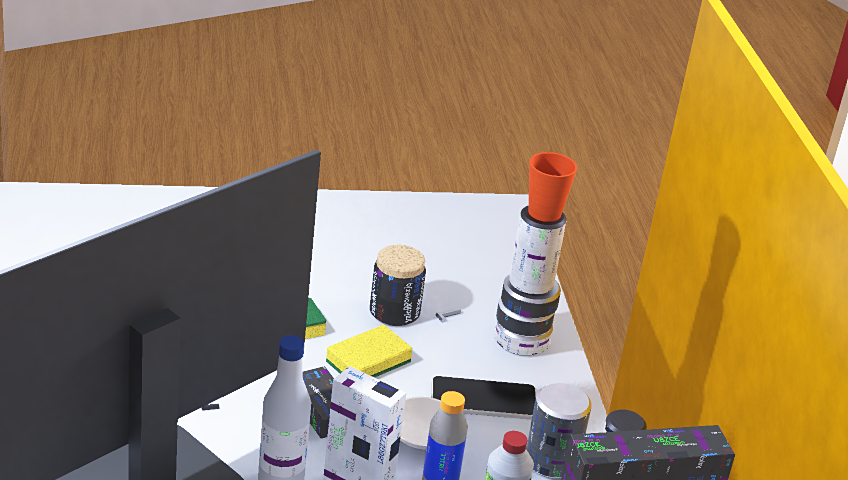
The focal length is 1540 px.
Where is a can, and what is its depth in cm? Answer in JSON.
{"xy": [536, 254], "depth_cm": 219.3}
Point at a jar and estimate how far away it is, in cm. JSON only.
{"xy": [398, 285], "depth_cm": 226.6}
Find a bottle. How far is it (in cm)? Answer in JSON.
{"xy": [285, 417], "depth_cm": 189.7}
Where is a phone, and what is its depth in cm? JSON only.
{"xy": [489, 396], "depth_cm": 218.5}
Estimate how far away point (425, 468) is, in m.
2.010
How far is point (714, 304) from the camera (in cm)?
244.5
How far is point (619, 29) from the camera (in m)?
5.265
